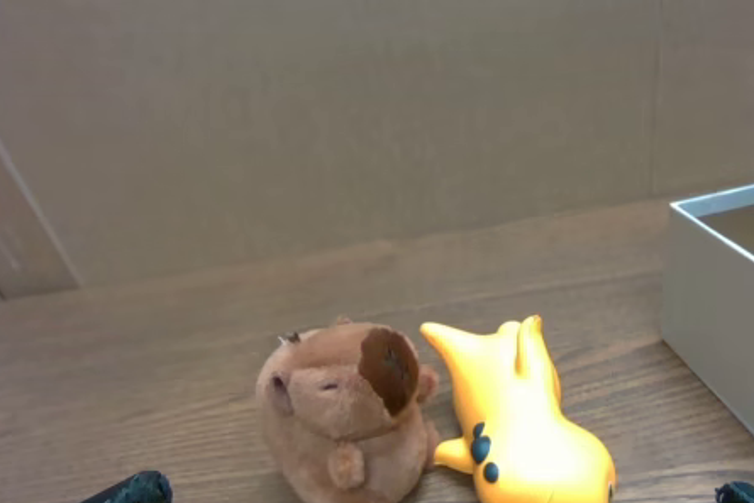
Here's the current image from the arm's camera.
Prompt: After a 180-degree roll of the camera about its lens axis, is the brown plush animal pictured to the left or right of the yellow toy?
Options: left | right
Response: right

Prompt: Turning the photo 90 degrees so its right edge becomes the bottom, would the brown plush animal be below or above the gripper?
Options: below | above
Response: above

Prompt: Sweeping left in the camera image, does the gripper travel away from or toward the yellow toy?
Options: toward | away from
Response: away from

